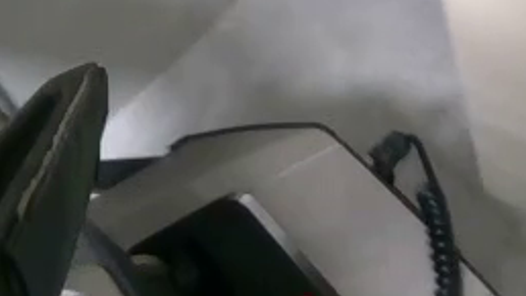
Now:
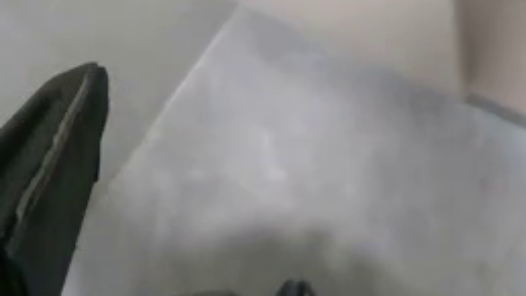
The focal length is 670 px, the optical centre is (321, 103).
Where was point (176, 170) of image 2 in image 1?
[280, 19]
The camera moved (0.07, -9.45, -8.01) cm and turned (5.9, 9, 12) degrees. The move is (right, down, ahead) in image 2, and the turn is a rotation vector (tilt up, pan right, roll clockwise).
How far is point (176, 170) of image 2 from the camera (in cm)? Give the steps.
Same point in image 1: (280, 19)
Lens distortion: small
With the camera's turn undone = (280, 19) rotated by (-5.9, -9, -12) degrees = (164, 109)
Parallax in y = 109 - 170 = -61 px
Pixels from centre = 109 - 103 = 6 px
Depth = (focal length · move down - pixels from centre · move ahead) / parallax = (670 · (-9.45) - 6 · (-8.01)) / (-61) = (-6331.5 - (-48.06)) / (-61) = -6283.44 / (-61) = 103.0 cm
